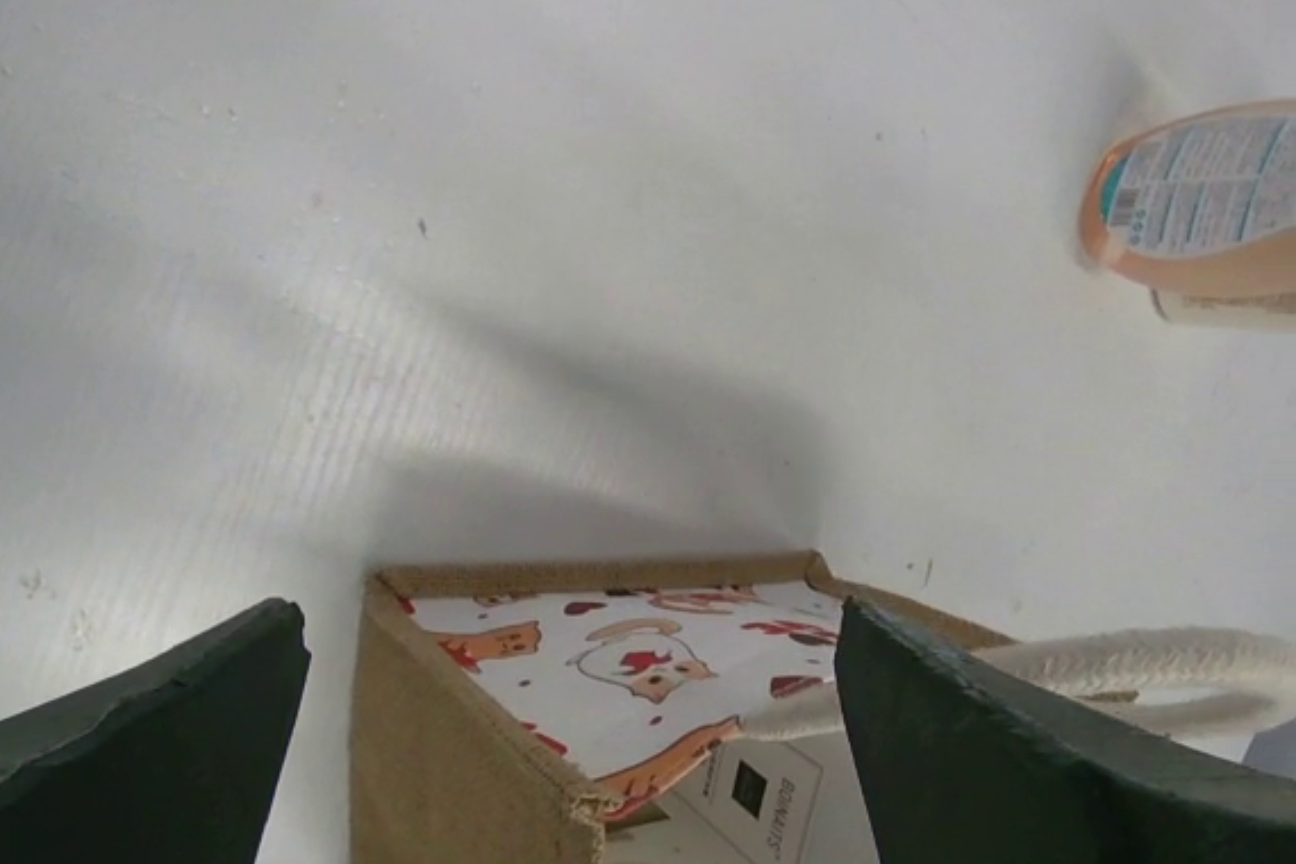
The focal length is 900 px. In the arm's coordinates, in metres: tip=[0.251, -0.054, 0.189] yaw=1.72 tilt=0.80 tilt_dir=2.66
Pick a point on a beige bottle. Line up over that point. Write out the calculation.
Beige bottle: pixel (1190, 210)
Spot straight below the gripper: (309, 442)
Error right in the image ≈ 0.392 m
Error up in the image ≈ 0.081 m
Image right, in the arm's axes = (cos(yaw), sin(yaw)) = (cos(1.72), sin(1.72)) = (-0.149, 0.989)
Image up, in the arm's axes = (-sin(yaw), cos(yaw)) = (-0.989, -0.149)
Move = error right · image right + error up · image up = 0.392 · (-0.149, 0.989) + 0.081 · (-0.989, -0.149) = (-0.139, 0.376) m
New position = tip + move = (0.251, -0.054) + (-0.139, 0.376) = (0.112, 0.322) m
Distance to move = √((-0.139)² + 0.376²) = 0.401 m
Lined up before the move (within 0.02 m)? 0.401 ≥ 0.02, so no
